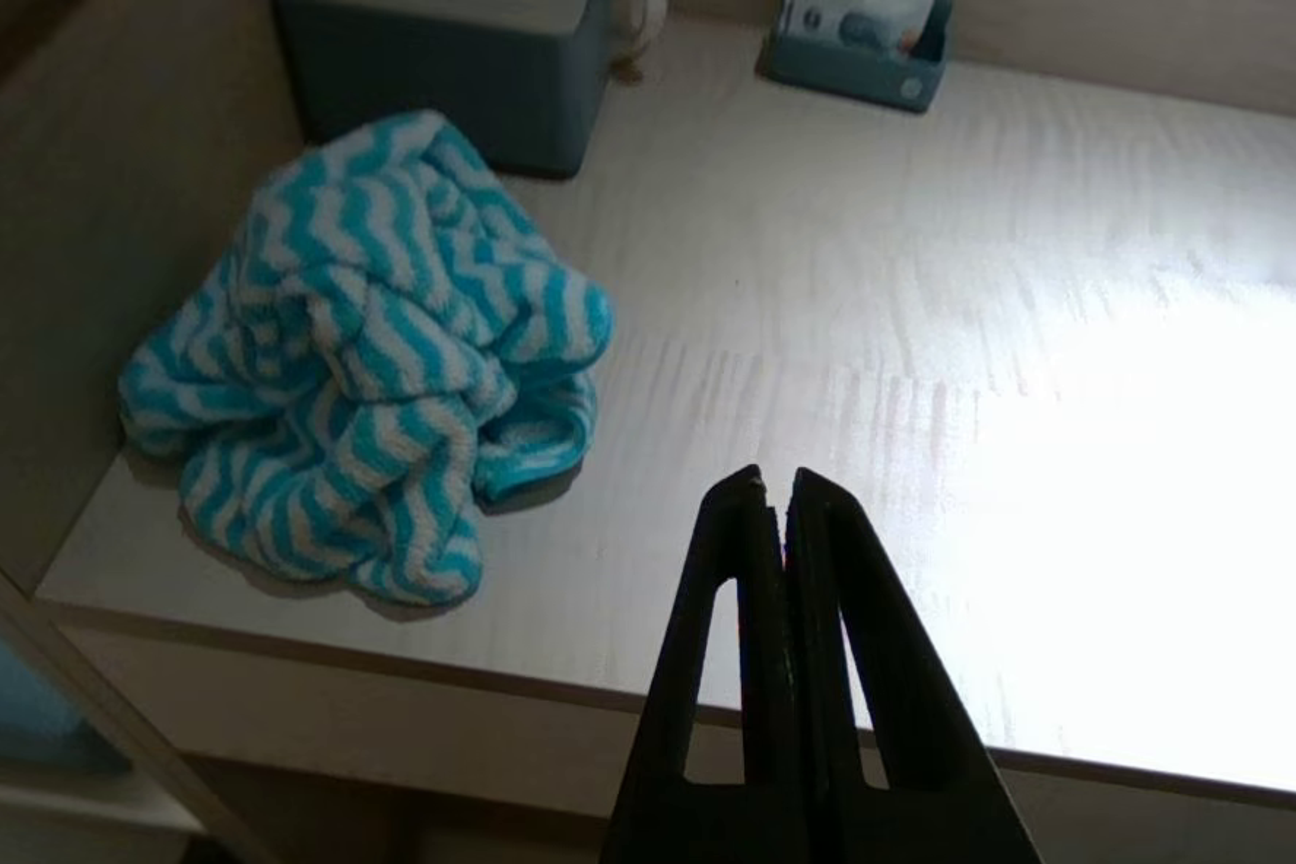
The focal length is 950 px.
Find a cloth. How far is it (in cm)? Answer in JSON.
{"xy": [361, 391], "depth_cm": 34.9}
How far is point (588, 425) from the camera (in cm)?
42.7
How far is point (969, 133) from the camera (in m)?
0.62
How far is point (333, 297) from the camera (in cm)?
33.3
